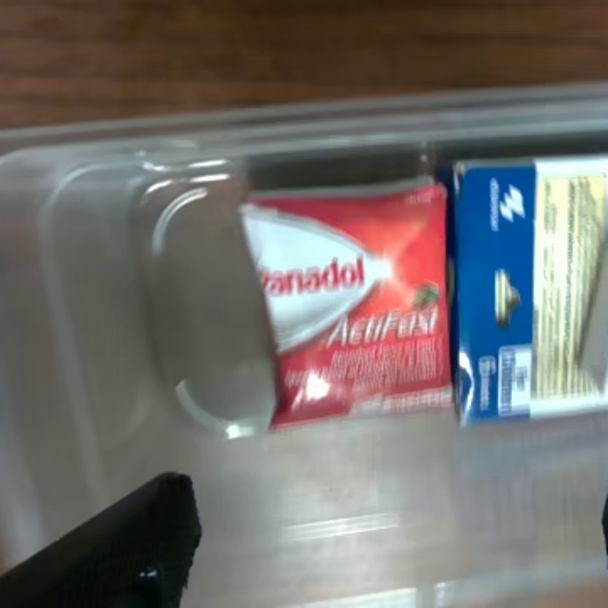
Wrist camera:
(1) my fingertips and the container at x=396, y=512: how far apart in meters?
Solution: 0.174
